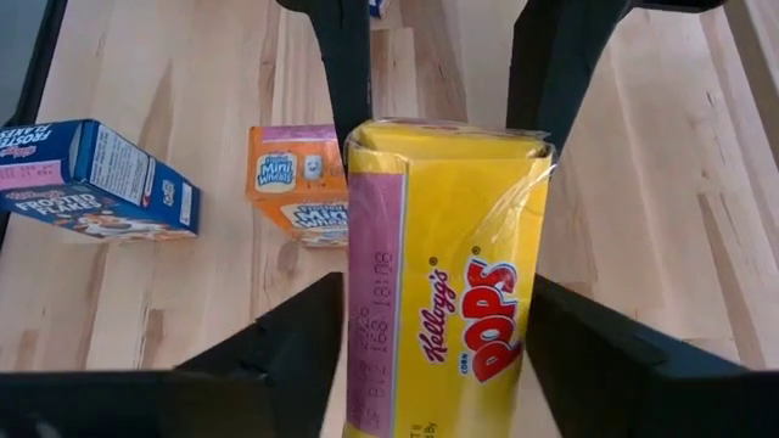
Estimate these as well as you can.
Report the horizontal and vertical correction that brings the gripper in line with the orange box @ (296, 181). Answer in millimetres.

Left 63 millimeters, up 2 millimeters.

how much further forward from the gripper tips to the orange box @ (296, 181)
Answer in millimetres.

102 millimeters.

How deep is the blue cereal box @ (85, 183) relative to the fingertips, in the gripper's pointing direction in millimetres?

113 millimeters.

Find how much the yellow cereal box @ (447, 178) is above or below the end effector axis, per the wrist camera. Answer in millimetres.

Up 35 millimeters.

